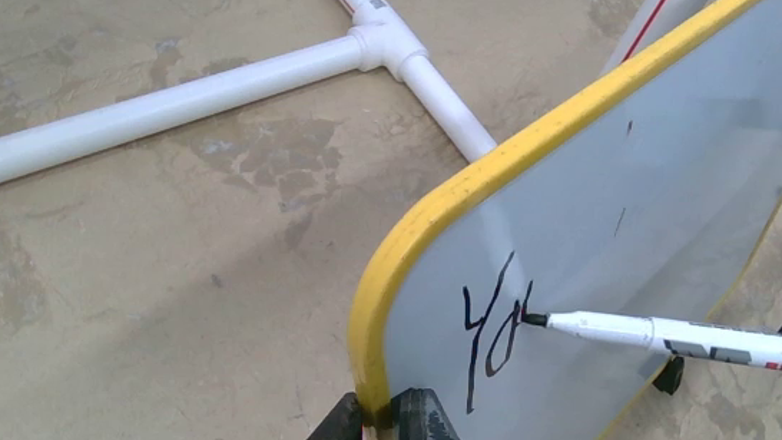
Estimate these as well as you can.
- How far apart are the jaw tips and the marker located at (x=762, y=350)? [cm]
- 10.3 cm
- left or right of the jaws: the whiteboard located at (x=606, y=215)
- right
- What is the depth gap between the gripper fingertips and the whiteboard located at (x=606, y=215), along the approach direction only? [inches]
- 2.1 in
